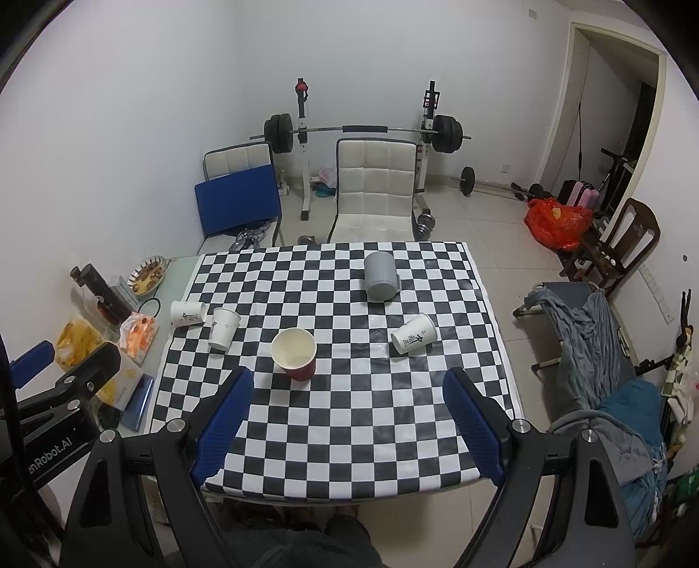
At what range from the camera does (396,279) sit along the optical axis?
0.677m

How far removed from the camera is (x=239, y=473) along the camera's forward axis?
1.460ft

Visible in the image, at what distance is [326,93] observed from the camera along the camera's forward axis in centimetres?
179.0

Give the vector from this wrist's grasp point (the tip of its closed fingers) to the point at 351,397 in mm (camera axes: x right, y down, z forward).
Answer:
(8, 183, 430)

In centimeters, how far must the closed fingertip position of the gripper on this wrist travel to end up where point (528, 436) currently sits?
8.8

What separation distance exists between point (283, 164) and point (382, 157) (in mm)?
1463

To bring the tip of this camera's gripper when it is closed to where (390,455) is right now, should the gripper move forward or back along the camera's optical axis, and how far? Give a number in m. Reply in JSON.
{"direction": "forward", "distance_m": 0.349}

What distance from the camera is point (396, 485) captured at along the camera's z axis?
43.6cm

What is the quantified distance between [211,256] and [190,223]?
581 millimetres

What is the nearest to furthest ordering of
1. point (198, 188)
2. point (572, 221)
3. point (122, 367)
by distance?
1. point (122, 367)
2. point (198, 188)
3. point (572, 221)

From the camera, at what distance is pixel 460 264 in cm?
79.7

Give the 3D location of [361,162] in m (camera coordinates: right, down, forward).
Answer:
(0.070, -0.685, 1.262)

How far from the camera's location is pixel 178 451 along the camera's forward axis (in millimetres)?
63

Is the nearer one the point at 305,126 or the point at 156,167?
the point at 156,167

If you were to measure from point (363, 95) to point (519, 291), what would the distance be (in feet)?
6.565

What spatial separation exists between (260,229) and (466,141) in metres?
2.156

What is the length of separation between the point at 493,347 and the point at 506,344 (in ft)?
3.284

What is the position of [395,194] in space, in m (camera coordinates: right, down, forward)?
(0.260, -0.551, 1.365)

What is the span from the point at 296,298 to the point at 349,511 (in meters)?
0.947

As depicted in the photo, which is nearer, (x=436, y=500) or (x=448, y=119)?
(x=436, y=500)

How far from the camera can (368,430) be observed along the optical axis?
0.513 meters

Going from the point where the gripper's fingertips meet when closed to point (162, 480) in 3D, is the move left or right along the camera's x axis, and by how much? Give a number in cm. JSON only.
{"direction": "left", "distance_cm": 5.4}

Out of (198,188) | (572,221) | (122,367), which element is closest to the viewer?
(122,367)

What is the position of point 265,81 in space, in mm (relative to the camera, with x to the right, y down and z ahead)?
(-678, -1785, 1639)

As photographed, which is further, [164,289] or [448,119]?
[448,119]

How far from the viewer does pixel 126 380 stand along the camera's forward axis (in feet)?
1.625

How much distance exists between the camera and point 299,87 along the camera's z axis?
4.990 ft
